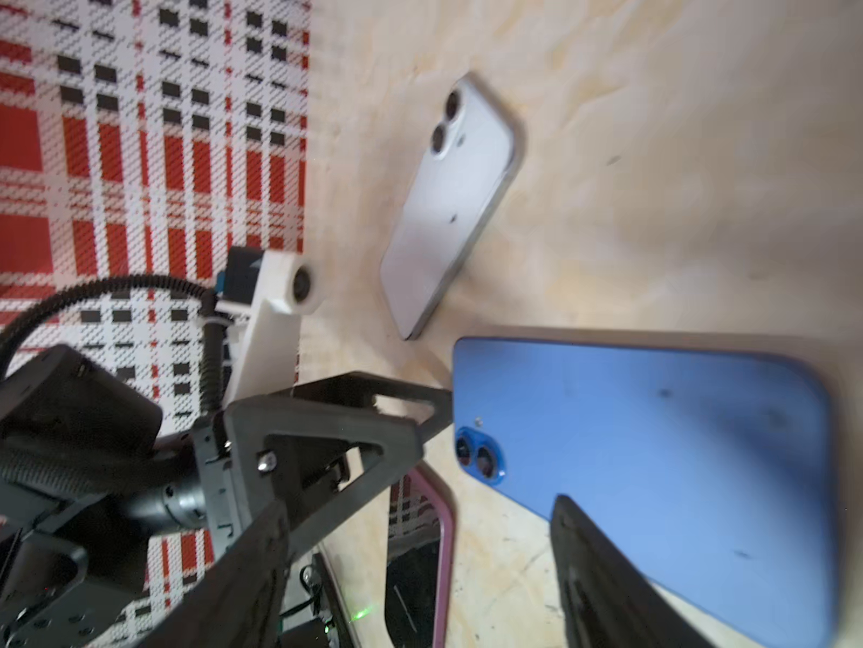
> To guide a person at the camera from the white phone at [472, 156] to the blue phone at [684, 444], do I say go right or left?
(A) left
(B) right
B
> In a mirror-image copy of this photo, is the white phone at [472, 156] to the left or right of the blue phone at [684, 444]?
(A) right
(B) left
A
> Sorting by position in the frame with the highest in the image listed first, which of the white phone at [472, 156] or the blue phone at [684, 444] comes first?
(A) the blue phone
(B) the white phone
B
